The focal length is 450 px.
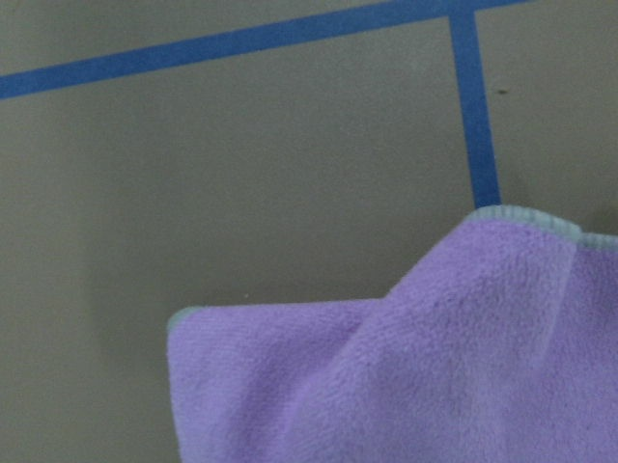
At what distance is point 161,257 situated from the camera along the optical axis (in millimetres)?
188

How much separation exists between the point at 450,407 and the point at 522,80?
12.5 cm

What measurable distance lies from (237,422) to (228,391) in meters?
0.011

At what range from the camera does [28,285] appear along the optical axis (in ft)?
0.638

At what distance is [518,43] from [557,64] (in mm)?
17

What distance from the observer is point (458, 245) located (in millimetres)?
145

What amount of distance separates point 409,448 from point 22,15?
0.232 meters

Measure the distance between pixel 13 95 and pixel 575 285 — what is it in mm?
241

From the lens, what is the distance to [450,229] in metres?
0.176

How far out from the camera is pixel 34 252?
0.636ft

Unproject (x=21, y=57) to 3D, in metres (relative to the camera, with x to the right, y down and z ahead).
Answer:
(-0.125, -0.075, 0.193)

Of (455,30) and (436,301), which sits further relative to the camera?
(455,30)

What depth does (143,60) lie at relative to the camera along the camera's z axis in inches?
7.37

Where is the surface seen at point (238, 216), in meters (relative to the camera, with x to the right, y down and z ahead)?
(-0.029, -0.006, 0.185)

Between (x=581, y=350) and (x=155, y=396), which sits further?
(x=155, y=396)

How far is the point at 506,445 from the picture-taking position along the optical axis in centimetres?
16.1

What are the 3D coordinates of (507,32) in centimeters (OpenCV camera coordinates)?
(7.7, -7.7, 17.3)

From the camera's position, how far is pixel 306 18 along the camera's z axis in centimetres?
18.0

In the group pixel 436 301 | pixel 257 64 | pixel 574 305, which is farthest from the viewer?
pixel 257 64

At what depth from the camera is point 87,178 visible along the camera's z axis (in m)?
0.191

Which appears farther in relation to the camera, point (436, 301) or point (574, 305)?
point (574, 305)

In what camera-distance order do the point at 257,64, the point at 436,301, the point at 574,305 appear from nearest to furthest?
the point at 436,301
the point at 574,305
the point at 257,64

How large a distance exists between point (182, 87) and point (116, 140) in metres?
0.036
